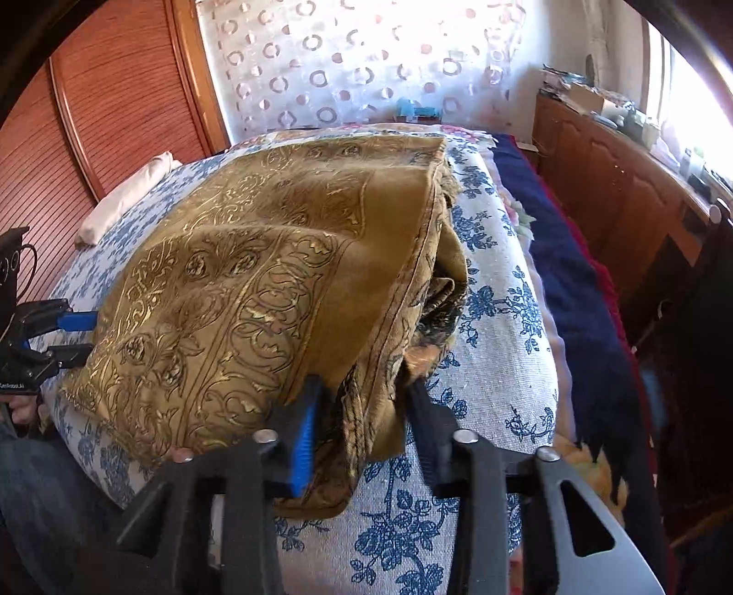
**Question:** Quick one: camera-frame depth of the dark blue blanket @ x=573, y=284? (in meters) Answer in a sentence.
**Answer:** The dark blue blanket @ x=573, y=284 has a depth from the camera of 0.475 m.

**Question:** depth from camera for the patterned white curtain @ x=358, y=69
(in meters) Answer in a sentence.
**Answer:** From the lens, the patterned white curtain @ x=358, y=69 is about 1.417 m away.

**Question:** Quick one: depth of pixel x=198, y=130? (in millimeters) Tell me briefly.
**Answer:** The range from the camera to pixel x=198, y=130 is 1024 mm.

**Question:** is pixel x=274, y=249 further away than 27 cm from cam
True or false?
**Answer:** false

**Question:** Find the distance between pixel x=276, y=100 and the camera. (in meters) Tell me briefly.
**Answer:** The range from the camera to pixel x=276, y=100 is 1.630 m.

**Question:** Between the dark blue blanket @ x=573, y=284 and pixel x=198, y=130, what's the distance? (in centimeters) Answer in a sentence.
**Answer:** The dark blue blanket @ x=573, y=284 and pixel x=198, y=130 sit about 162.7 cm from each other.

